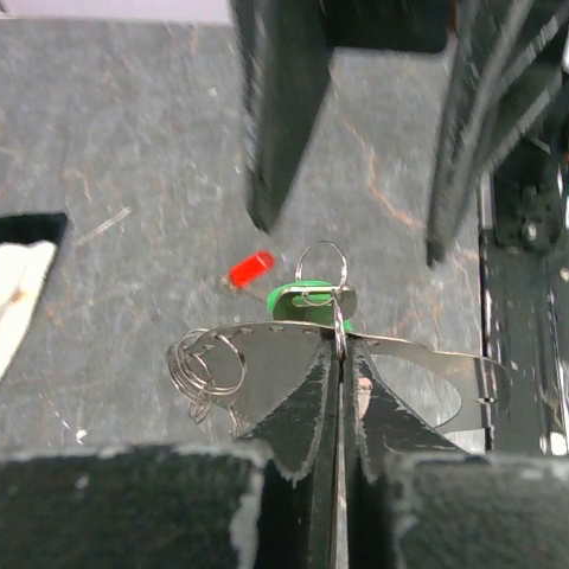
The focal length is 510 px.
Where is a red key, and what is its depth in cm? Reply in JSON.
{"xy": [251, 268], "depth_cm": 50.0}
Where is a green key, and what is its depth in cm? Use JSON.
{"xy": [308, 298], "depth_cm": 14.5}
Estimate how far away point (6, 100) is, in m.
0.644
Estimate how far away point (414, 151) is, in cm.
58.7
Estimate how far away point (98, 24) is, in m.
0.730
